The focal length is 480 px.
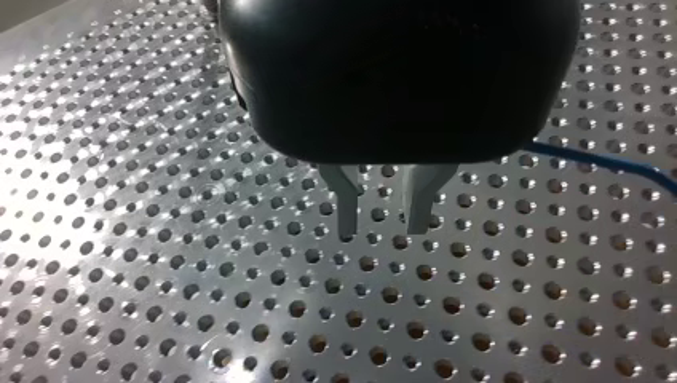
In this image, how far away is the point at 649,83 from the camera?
27.0cm

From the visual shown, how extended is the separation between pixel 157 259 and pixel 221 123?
0.312 feet

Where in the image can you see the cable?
(607, 160)

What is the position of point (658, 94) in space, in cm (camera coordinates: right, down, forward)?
(17.2, -6.1, 26.5)

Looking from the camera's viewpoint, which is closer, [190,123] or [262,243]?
[262,243]

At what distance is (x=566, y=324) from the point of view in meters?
0.209

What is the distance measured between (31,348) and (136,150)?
0.410 ft

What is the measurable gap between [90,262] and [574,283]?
245mm

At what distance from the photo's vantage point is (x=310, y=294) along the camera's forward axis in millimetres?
234

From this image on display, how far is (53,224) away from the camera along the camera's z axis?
282mm

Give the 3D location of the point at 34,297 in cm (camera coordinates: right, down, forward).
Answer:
(-16.4, 4.8, 25.7)

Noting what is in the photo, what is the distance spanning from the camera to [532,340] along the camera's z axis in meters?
0.208

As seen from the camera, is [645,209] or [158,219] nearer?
[645,209]

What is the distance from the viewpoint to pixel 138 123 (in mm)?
316

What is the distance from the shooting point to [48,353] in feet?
0.784

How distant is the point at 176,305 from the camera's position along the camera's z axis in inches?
9.53

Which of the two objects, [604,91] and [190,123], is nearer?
[604,91]

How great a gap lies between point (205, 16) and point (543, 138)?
25.9cm
